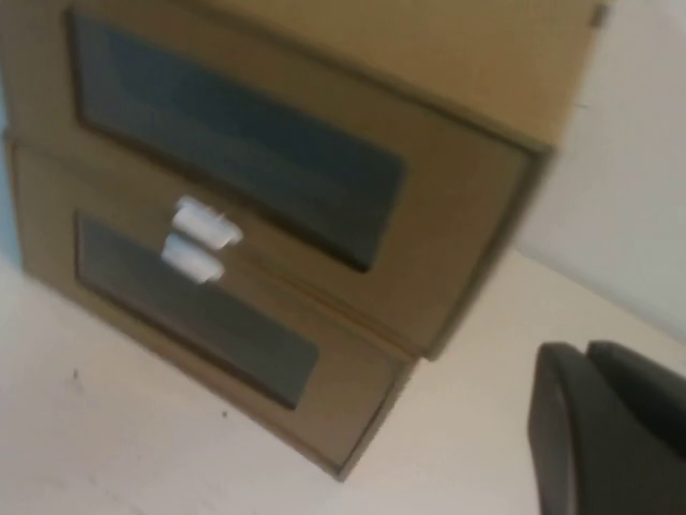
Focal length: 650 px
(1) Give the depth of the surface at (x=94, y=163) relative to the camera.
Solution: The depth is 37.7 cm.
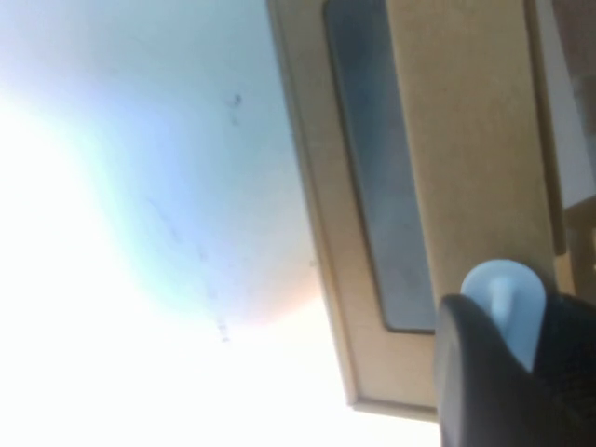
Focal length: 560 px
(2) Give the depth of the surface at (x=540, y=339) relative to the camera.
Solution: The depth is 10.9 cm.
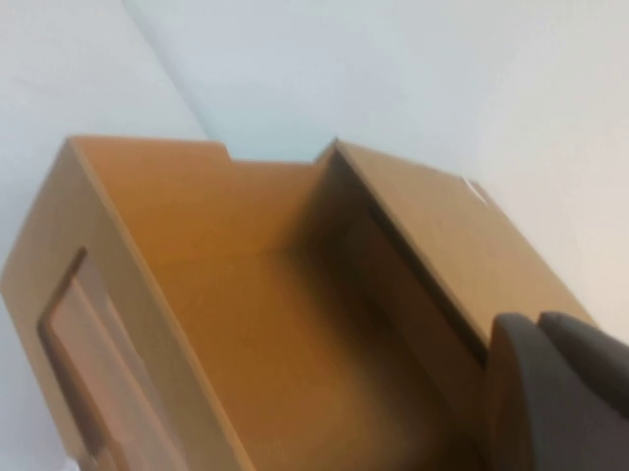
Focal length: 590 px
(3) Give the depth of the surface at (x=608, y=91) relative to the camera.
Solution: The depth is 58.6 cm.
